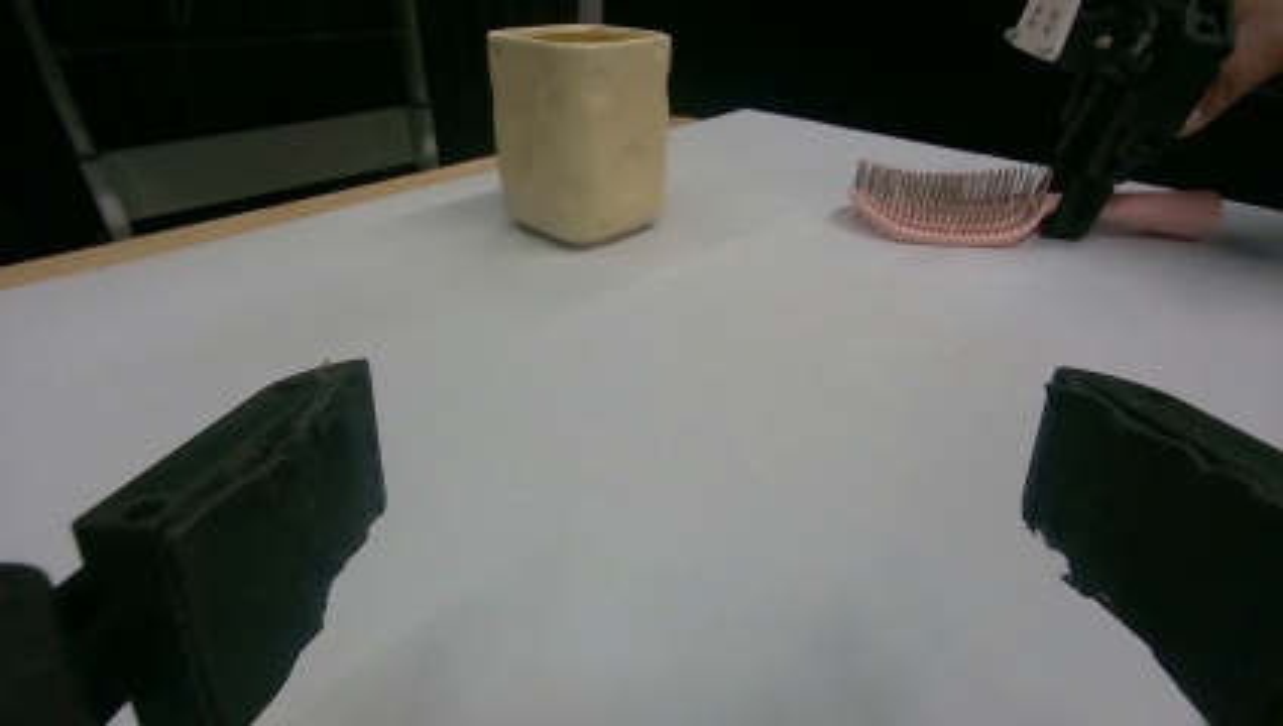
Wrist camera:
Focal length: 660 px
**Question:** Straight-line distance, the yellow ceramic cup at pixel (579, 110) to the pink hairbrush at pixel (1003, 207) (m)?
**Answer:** 0.271

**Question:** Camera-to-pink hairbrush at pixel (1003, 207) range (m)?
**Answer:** 0.410

